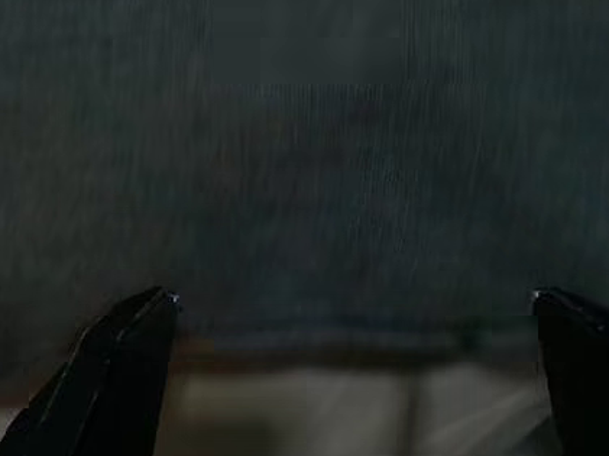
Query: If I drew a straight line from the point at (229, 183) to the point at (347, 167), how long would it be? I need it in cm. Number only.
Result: 2.4
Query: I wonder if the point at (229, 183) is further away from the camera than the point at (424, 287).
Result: no
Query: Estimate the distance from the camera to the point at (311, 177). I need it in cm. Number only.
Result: 12.0
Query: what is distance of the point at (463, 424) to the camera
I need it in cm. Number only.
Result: 18.6
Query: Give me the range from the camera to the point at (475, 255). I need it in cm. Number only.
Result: 12.9
